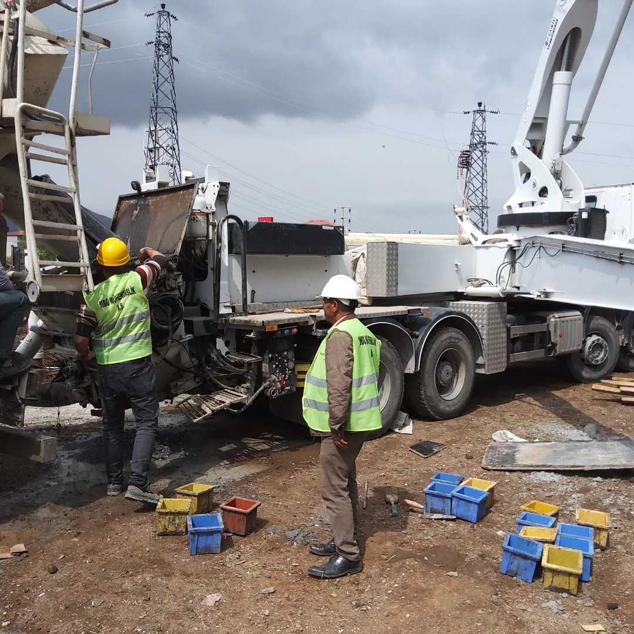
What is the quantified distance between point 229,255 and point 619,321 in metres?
6.91

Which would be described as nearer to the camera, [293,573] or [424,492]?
[293,573]

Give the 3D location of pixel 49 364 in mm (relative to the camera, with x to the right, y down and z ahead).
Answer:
(-2461, 439, 5754)

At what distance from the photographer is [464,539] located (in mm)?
4277

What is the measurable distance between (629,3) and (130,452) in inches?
255

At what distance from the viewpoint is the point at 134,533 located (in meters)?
4.35

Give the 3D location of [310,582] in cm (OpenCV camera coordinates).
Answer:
(-4, 157, 370)

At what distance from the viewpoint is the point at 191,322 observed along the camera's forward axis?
18.6 feet

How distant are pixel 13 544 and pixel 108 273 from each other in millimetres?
2007

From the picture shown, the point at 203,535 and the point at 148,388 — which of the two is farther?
the point at 148,388

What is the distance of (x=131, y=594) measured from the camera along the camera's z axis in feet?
11.7

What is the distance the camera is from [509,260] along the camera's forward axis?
852cm

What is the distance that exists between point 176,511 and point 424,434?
3.37m

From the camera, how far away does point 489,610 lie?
3379 millimetres

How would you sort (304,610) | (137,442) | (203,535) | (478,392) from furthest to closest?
(478,392)
(137,442)
(203,535)
(304,610)

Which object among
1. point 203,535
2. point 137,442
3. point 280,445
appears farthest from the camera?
point 280,445

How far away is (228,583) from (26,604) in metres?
1.11

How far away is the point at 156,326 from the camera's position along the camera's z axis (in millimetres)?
5316

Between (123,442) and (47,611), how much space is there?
1.79 meters

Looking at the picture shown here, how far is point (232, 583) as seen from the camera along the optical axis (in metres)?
3.68

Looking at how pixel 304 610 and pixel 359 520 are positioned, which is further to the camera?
pixel 359 520

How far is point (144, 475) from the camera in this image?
4.76m

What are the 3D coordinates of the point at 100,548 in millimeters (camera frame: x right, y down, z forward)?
(-1425, 1526, 4129)
